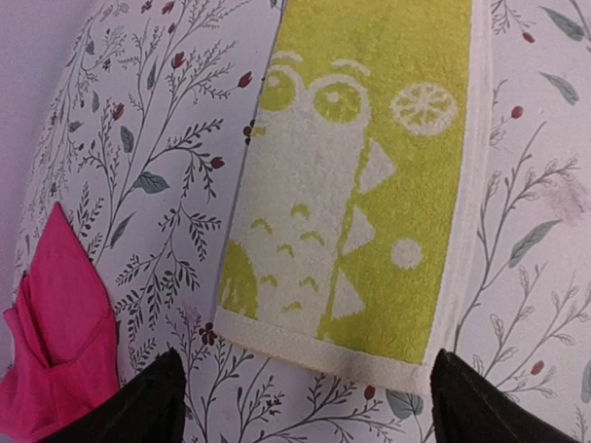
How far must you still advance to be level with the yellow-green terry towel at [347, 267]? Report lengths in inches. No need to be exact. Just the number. 3
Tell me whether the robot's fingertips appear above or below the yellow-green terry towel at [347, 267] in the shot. Below.
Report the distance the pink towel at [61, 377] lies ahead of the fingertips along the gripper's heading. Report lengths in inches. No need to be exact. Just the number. 3
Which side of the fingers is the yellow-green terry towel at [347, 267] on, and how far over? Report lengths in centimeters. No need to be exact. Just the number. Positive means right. +2
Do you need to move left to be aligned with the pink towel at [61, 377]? Yes.
